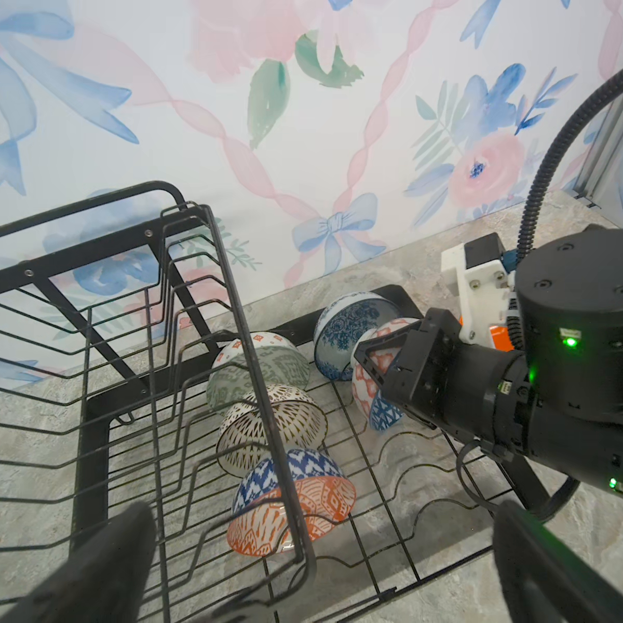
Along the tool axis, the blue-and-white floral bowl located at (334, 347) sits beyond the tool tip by 13 in.
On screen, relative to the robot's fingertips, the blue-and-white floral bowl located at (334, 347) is higher.
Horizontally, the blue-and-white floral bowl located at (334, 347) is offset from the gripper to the right.
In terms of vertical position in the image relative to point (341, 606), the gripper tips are further up.
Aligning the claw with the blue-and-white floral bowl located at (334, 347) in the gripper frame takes 1 in to the right and 6 in down.
